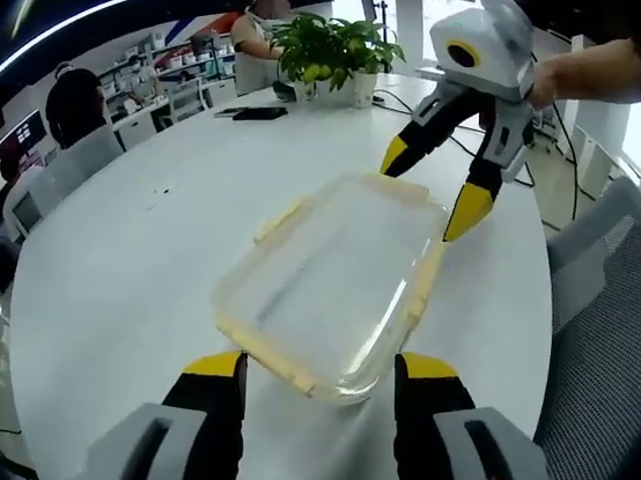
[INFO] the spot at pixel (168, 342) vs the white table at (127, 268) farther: The white table at (127, 268).
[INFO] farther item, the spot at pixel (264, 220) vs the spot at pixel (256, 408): The spot at pixel (264, 220).
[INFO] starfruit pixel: No starfruit in this image.
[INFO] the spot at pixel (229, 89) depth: 267.6 centimeters.
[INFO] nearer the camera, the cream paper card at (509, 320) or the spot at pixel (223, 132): Not found.
